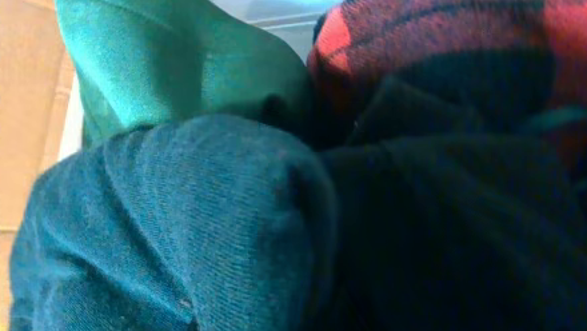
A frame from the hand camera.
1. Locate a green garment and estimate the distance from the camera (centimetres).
(166, 46), 15.3 cm
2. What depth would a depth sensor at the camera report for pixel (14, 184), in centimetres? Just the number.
69.6
